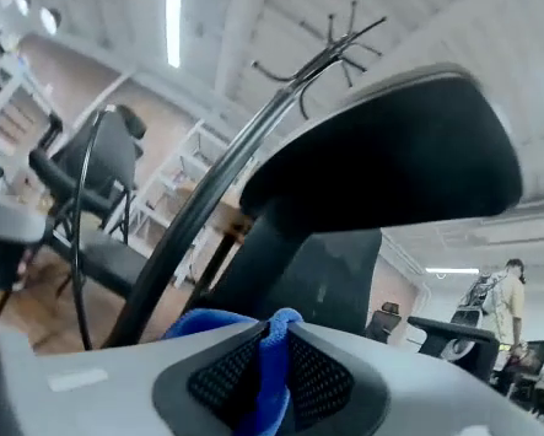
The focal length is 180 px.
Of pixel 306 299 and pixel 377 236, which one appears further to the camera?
pixel 377 236

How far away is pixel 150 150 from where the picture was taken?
2542 mm

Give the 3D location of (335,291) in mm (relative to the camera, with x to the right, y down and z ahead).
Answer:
(174, 200, 462)

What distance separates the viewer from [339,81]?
6.161 ft

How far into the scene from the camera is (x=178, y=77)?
8.156 feet

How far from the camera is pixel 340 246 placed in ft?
1.721

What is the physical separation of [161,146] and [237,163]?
3032 mm

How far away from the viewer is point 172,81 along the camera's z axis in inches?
103.78

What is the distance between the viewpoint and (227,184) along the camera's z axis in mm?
323

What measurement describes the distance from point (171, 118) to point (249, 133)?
10.803 feet

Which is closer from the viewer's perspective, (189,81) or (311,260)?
(311,260)

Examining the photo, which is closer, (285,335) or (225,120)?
(285,335)

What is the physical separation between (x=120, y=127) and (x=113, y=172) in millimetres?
166

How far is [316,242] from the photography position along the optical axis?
0.479m

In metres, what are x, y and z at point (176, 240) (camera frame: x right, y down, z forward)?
(-0.153, 0.034, 0.275)

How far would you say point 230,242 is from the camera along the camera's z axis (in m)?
1.034

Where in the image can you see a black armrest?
(397,167)

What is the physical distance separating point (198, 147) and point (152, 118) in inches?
39.44
